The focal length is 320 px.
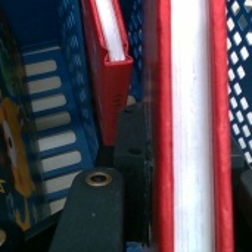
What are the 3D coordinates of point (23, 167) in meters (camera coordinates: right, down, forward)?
(-0.081, 0.032, 0.257)

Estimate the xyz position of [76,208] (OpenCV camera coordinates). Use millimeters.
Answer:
(-10, 17, 67)

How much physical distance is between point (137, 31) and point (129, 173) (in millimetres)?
301

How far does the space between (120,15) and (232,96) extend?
25.1 cm

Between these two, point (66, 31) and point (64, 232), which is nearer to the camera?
point (64, 232)

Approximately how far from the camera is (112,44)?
12.8 centimetres

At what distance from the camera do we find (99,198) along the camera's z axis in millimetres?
70

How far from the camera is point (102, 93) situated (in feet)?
0.51

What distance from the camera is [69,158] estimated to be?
14.27 inches

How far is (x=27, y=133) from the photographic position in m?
0.31

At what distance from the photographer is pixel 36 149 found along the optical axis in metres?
0.34

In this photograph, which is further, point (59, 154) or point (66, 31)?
point (59, 154)

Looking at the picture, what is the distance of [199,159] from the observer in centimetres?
6.6

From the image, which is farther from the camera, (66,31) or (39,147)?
(39,147)

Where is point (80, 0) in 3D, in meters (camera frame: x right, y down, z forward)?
(-0.027, -0.074, 0.187)

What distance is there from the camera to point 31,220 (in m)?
0.25

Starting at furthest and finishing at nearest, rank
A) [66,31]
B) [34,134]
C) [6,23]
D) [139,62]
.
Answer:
[139,62], [34,134], [6,23], [66,31]

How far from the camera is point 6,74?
27.0 centimetres

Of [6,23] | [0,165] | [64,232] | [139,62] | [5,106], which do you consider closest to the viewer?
[64,232]

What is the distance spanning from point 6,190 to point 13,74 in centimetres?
14.2

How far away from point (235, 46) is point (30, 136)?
227 millimetres
